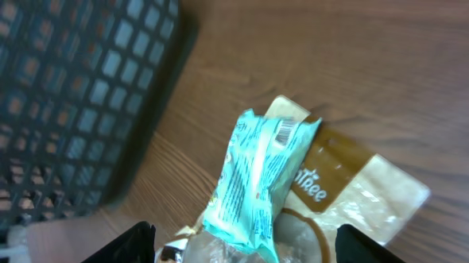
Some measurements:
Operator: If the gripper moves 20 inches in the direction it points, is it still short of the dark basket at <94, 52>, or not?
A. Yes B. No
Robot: B
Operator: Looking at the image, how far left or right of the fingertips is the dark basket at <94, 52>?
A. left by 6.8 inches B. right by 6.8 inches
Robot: A
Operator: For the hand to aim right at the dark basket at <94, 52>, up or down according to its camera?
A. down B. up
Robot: B
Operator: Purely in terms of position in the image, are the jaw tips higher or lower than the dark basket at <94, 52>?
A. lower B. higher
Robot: A
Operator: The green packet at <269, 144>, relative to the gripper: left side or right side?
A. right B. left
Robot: A
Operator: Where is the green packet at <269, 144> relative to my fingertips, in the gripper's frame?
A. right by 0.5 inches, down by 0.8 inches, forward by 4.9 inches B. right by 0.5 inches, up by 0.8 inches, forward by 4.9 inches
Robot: A
